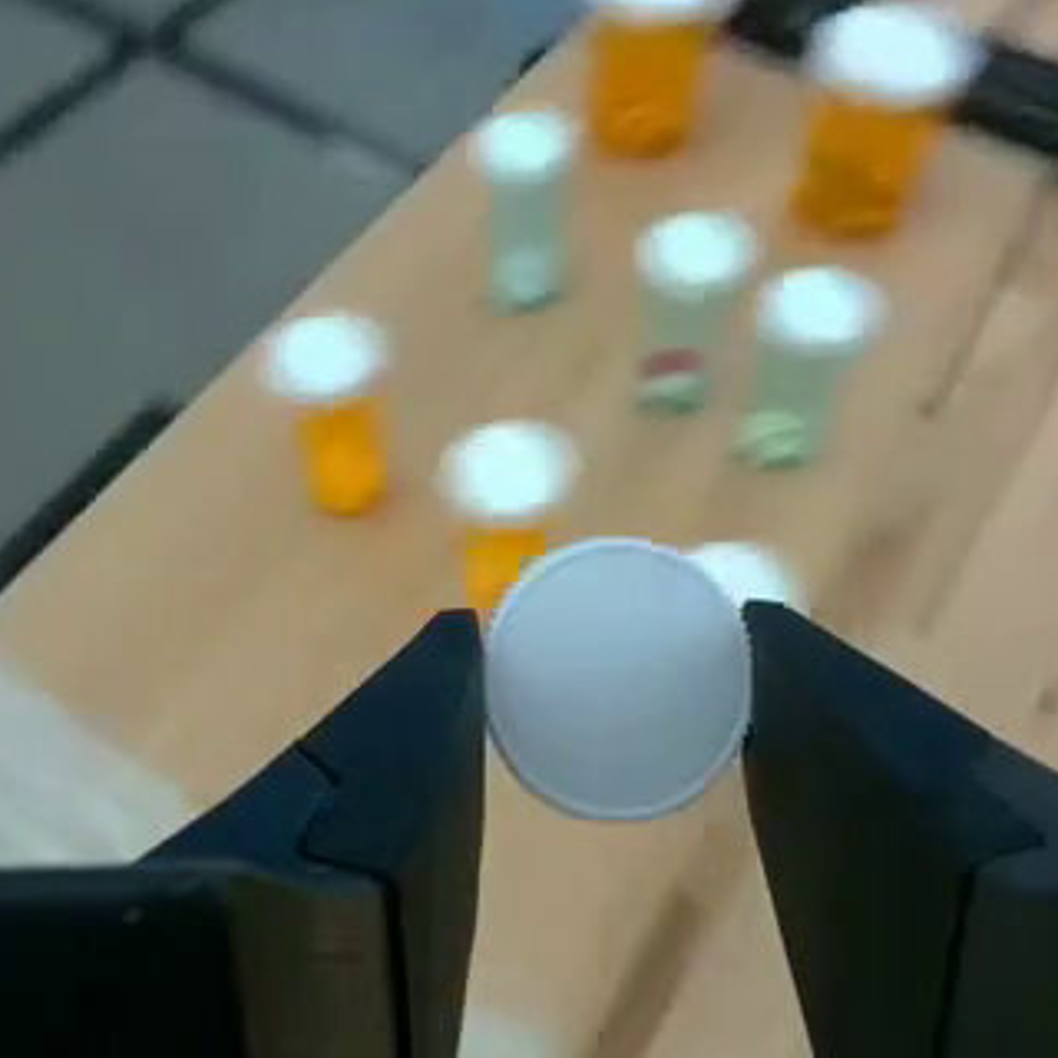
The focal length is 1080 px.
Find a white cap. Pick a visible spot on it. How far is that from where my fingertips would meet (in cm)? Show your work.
Where the fingertips would meet: pixel (603, 660), depth ~ 11.0 cm
White cap: pixel (613, 639), depth ~ 10.1 cm
Ahead = object depth - fingertip depth = 10.1 - 11.0 = -0.9 cm
Right of the fingertips ~ 0.0 cm
Down from the fingertips ~ -0.3 cm
Total distance = sqrt(ahead**2 + right**2 + down**2) = sqrt((-0.9)**2 + 0.0**2 + (-0.3)**2) = 0.9 cm
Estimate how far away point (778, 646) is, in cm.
9.5
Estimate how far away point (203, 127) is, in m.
1.863
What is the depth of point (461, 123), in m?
1.856
